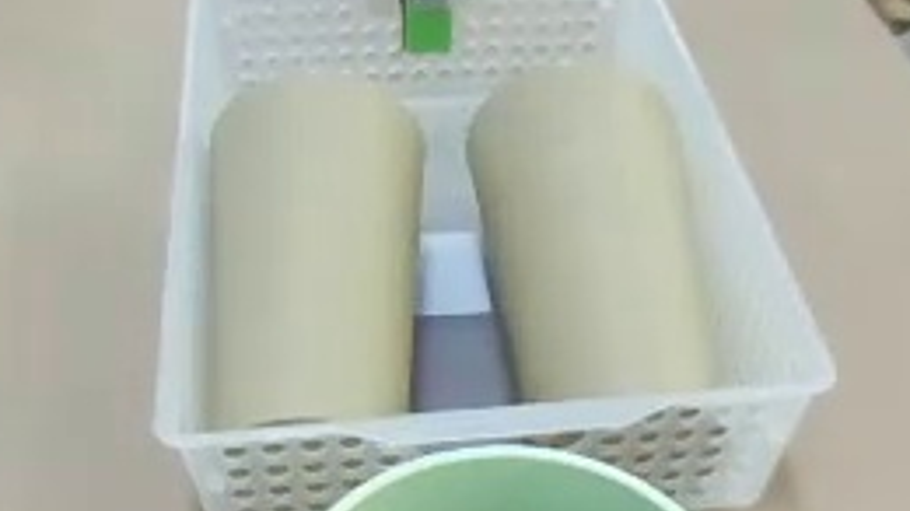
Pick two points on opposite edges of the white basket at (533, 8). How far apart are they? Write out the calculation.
True size: about 21.0 cm
Edges: (170, 263), (763, 216)
Size in pixels = sqrt((763 - 170)^2 + (263 - 216)^2) = 595 px
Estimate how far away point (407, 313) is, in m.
0.448
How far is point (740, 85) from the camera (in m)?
0.647
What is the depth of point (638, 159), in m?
0.443
